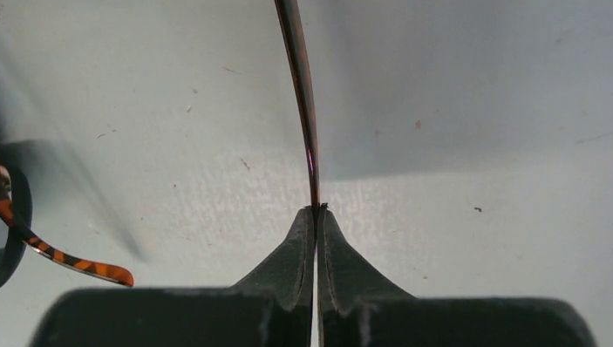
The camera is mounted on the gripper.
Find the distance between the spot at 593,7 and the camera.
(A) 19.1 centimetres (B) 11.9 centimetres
B
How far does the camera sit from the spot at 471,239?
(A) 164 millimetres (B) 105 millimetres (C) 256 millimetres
A
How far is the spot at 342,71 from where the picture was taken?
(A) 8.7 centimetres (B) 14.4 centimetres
B
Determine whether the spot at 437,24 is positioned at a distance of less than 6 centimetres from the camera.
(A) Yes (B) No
B
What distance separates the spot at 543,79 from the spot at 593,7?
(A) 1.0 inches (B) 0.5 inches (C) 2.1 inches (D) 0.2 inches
A
